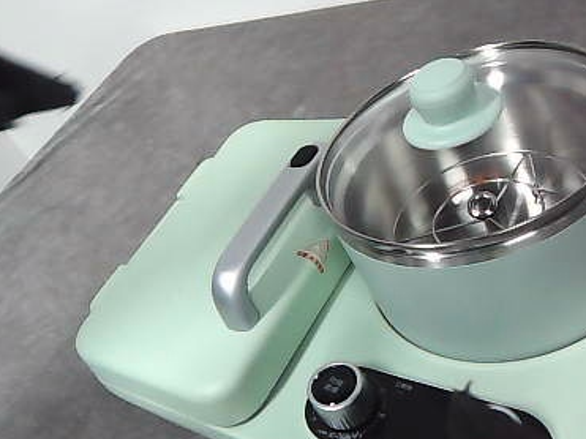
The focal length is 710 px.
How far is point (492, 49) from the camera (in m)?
0.404
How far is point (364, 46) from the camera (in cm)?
79.1
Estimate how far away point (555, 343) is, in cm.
36.5
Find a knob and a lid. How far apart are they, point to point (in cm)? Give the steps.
Knob: pixel (343, 398), depth ≈ 39.1 cm
Lid: pixel (477, 155), depth ≈ 35.4 cm
Difference in the image plane ≈ 14.2 cm
Depth difference = 39.1 - 35.4 = 3.7 cm
Straight-line distance = √(difference in the image plane² + depth difference²) = √(14.2² + 3.7²) = 14.7 cm
